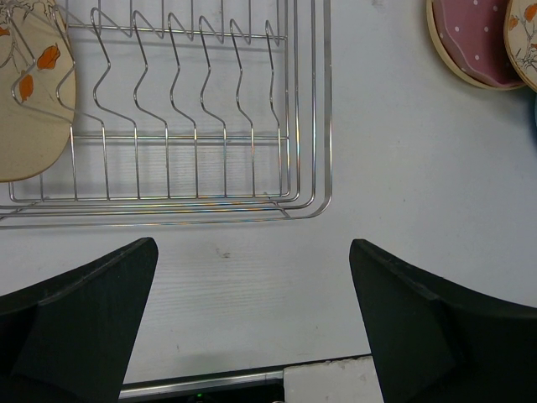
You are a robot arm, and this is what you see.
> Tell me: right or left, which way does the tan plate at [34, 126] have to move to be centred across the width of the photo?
right
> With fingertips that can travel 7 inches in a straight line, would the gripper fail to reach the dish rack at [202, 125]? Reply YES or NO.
YES
